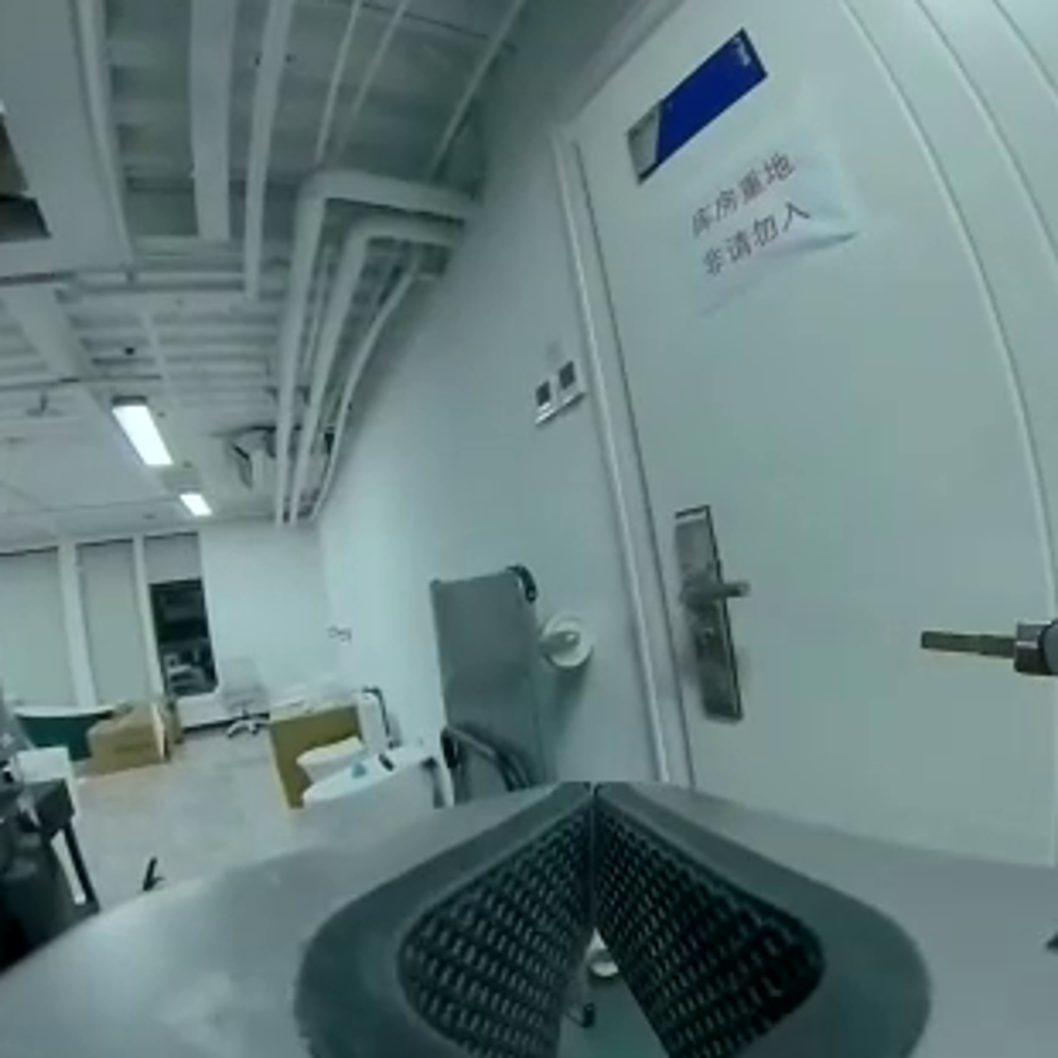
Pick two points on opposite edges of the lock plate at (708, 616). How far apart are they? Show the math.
Physical span ≈ 33.9 cm
Edge pixels: (702, 506), (729, 723)
Span in pixels = √((729 − 702)² + (723 − 506)²) = 219 px
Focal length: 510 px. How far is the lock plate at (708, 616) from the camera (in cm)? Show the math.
Depth = focal length × physical span / span in pixels = 510 × 33.9 / 219 = 78.9 cm
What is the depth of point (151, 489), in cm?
319.0
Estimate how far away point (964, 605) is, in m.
0.472
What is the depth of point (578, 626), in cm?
110.4
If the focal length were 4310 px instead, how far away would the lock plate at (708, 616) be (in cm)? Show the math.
Depth = focal length × physical span / span in pixels = 4310 × 33.9 / 219 = 667.2 cm
